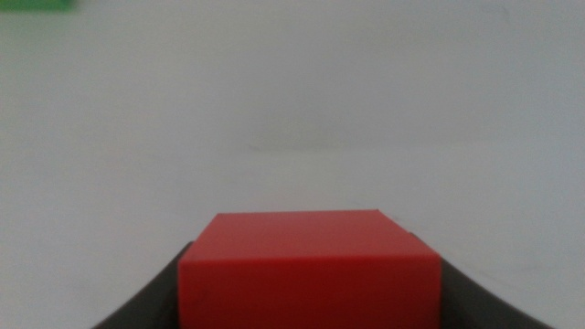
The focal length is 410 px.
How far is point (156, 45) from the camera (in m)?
0.20
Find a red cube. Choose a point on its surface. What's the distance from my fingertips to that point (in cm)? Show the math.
Where the fingertips would meet: at (310, 266), depth ≈ 11.9 cm
Red cube: at (310, 268), depth ≈ 9.0 cm
Forward = object depth - fingertip depth = 9.0 - 11.9 = -2.9 cm
Right of the fingertips ≈ -0.1 cm
Down from the fingertips ≈ -0.6 cm
Distance = √(forward² + right² + down²) = √((-2.9)² + (-0.1)² + (-0.6)²) = 3.0 cm
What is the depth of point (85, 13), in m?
0.20
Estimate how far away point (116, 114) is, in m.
0.20
